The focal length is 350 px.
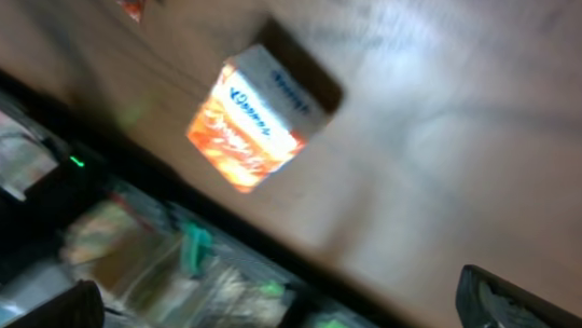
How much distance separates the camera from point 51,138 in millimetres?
354

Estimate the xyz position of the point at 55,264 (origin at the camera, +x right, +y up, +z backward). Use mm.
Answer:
(-216, -92, -304)

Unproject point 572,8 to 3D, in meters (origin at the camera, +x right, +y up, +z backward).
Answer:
(0.082, 0.045, -0.107)

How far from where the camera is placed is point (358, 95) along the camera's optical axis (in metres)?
0.16

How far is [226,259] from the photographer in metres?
0.34

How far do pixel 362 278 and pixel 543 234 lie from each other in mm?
135

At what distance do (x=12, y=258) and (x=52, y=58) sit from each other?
0.570 feet

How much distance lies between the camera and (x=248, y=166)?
19.2 centimetres

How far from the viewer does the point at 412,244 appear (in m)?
0.21

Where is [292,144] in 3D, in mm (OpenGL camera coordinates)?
(1, 9, -163)

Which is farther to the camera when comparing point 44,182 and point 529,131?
point 44,182

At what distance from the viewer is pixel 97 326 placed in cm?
8.8

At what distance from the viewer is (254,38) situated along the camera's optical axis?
173 millimetres

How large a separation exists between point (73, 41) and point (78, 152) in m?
0.13

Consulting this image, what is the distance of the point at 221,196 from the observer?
30.3 cm

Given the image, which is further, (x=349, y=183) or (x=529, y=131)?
(x=349, y=183)

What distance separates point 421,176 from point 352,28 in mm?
79

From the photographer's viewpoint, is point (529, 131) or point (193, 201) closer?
point (529, 131)

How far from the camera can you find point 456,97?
0.14 m

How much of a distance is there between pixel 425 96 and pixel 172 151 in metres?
0.21

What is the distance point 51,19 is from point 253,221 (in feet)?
0.73

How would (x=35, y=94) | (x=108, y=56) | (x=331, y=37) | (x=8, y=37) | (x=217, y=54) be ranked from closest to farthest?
(x=331, y=37)
(x=217, y=54)
(x=108, y=56)
(x=8, y=37)
(x=35, y=94)

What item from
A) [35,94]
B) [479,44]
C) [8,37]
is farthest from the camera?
[35,94]
